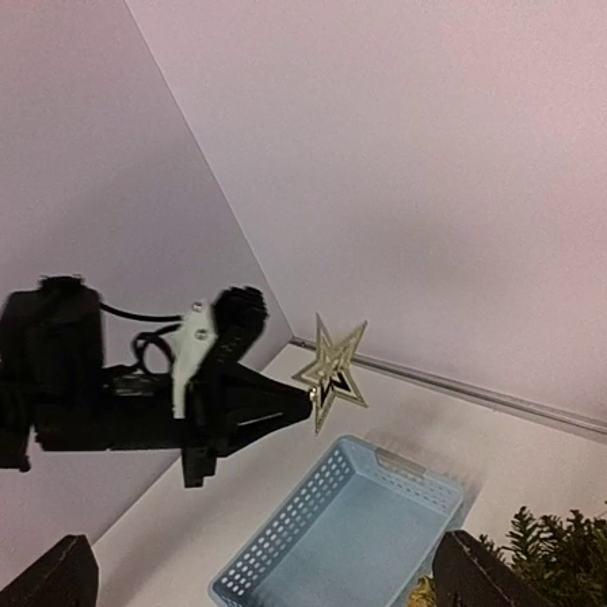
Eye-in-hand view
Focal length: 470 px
[INFO] lateral correction for the star at (x=327, y=375): right
[INFO] remaining gripper advance to the star at (x=327, y=375): 10.2 in
